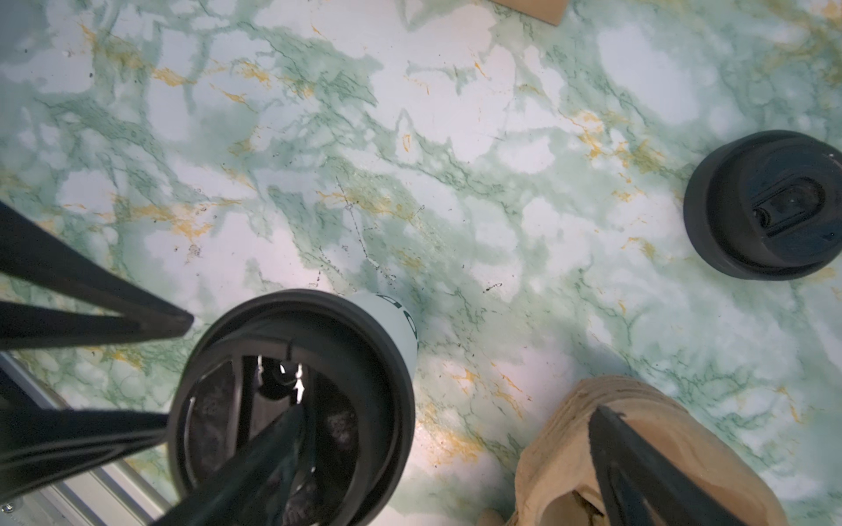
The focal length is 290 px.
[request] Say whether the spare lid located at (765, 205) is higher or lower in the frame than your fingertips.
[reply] higher
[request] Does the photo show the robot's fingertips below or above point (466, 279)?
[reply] below
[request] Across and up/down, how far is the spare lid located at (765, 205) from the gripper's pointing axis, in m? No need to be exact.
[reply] right: 0.20 m, up: 0.03 m
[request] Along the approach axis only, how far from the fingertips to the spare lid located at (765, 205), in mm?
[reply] roughly 113 mm
